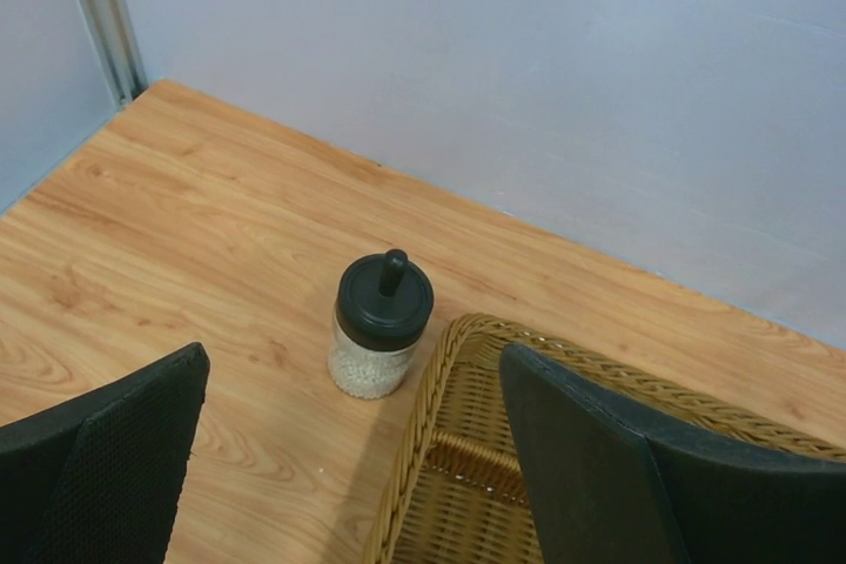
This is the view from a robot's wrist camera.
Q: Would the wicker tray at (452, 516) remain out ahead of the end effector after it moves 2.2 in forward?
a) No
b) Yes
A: a
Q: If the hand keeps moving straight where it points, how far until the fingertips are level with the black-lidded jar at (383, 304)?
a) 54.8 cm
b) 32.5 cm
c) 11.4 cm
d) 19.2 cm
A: c
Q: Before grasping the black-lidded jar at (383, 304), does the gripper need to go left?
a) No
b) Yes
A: a
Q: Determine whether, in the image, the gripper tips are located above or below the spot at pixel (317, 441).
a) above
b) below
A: a
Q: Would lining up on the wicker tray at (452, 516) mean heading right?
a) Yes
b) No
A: a
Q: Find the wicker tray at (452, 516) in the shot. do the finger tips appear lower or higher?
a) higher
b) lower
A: a
